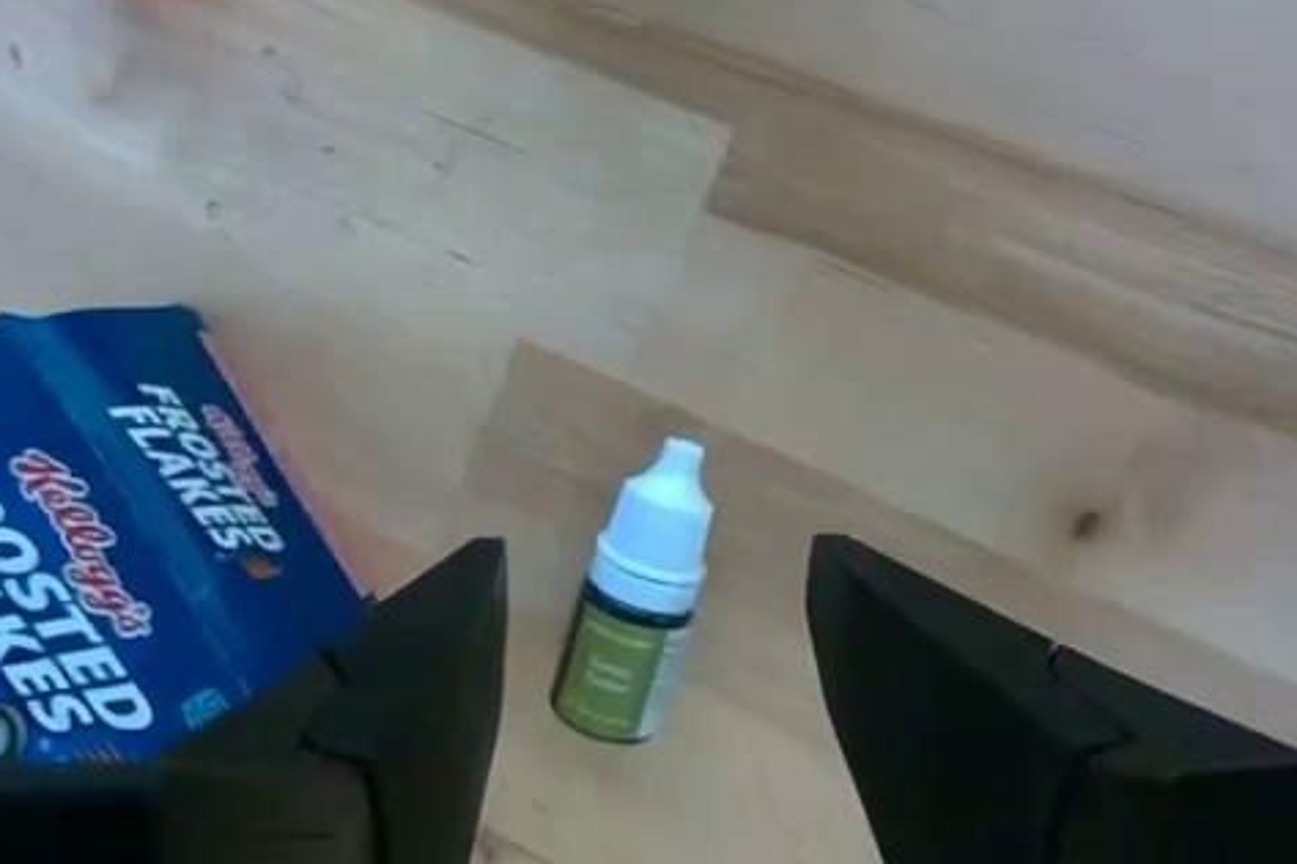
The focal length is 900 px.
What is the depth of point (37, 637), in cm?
13.5
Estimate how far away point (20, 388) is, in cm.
13.0
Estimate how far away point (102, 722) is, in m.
0.134
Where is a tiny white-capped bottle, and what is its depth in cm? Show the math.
Position in the image: (618, 673)
Edges: (600, 736), (689, 441)
Span in pixels = √((689 − 600)² + (736 − 441)²) = 308 px
Physical span ≈ 4.8 cm
Depth = focal length × physical span / span in pixels = 900 × 4.8 / 308 = 14.0 cm
